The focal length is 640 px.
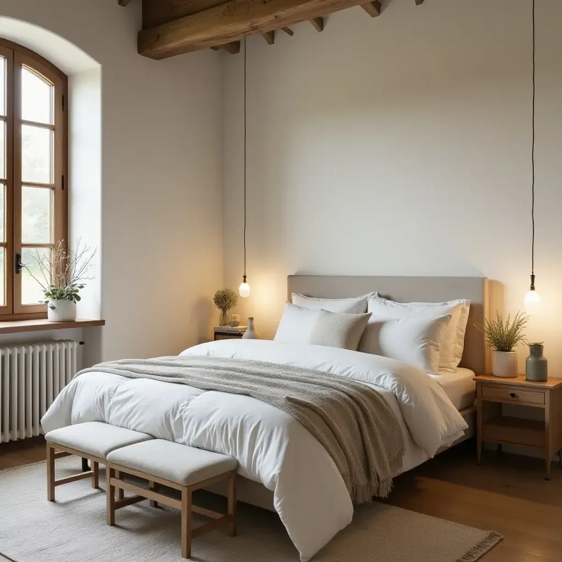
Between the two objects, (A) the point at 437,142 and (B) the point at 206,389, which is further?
(A) the point at 437,142

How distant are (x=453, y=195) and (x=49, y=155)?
3.11 meters

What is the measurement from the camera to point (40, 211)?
4.94 meters

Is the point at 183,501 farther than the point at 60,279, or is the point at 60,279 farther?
the point at 60,279

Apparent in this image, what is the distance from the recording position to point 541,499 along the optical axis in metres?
3.42

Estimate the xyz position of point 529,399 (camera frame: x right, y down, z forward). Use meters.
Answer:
(1.51, 0.72, 3.86)

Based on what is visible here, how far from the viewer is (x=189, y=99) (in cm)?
565

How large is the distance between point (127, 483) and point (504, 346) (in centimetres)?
248

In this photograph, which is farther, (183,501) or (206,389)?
(206,389)

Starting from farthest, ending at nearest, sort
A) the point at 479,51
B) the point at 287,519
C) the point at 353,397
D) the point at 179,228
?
the point at 179,228 > the point at 479,51 > the point at 353,397 > the point at 287,519

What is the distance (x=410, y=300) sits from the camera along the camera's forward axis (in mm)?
4660

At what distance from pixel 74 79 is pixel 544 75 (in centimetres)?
349

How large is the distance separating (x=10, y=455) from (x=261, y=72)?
374 centimetres

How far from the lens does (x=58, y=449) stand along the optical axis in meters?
3.34

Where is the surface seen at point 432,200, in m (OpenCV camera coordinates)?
(1.12, -0.60, 4.69)

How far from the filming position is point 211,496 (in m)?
3.43

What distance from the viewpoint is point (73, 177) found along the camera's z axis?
16.6 ft

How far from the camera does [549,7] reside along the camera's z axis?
4.11 meters

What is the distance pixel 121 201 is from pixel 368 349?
7.54 feet

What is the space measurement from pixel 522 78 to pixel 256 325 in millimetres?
2971

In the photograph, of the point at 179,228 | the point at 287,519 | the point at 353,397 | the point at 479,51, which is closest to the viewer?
the point at 287,519

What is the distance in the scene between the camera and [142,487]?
3.17m

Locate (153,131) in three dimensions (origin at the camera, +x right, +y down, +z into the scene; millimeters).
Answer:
(-1064, -1253, 5332)
